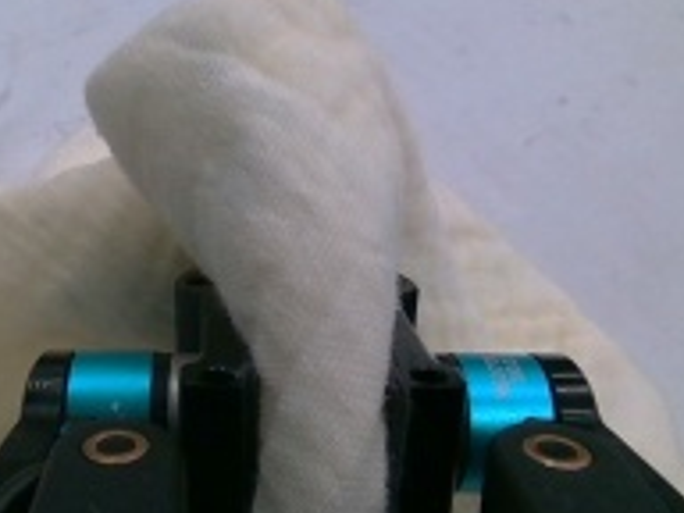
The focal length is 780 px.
For pixel (379, 350) versus pixel (151, 240), the deeper object is pixel (151, 240).
For pixel (144, 358) versus pixel (521, 76), the deeper object is pixel (521, 76).
For pixel (653, 315) versus pixel (635, 115), the deeper object is pixel (635, 115).
As far as I can tell, pixel (311, 486) is 8cm from the camera.
Measured in 3D, the distance from pixel (151, 240) to pixel (311, 486) is 5cm.
